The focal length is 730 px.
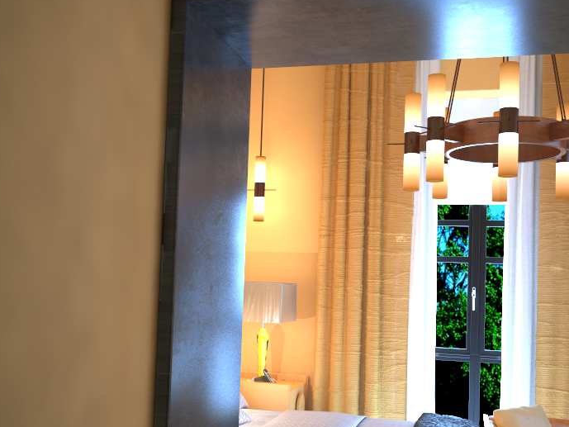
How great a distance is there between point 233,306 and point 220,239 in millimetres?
242

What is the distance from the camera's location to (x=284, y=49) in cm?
223

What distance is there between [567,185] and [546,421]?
152cm

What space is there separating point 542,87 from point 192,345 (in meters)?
4.59

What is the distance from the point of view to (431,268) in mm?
5719

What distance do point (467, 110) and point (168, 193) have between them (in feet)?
15.4

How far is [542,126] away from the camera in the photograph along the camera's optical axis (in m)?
3.65

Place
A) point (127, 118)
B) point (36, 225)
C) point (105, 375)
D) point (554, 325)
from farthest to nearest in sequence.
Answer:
point (554, 325)
point (127, 118)
point (105, 375)
point (36, 225)

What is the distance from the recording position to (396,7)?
1.87 m

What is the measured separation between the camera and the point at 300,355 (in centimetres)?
599

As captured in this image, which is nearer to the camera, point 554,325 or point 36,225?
point 36,225

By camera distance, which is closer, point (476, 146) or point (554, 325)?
point (476, 146)

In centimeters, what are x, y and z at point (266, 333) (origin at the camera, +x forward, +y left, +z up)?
(560, 14, -92)

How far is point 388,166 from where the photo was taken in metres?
5.82

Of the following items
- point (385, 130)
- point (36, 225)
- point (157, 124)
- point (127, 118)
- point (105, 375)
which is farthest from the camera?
point (385, 130)

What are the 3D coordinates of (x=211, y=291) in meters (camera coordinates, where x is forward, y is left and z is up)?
(2.06, 0.21, -0.22)

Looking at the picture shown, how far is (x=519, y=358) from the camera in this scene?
5437 millimetres

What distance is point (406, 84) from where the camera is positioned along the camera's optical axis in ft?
19.2

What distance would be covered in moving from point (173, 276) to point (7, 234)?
0.63 meters

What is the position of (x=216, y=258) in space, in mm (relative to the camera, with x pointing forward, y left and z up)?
(2096, 195, -128)

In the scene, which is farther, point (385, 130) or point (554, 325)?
point (385, 130)

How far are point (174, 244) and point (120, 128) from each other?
1.12ft

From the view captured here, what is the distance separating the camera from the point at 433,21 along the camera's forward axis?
196 centimetres
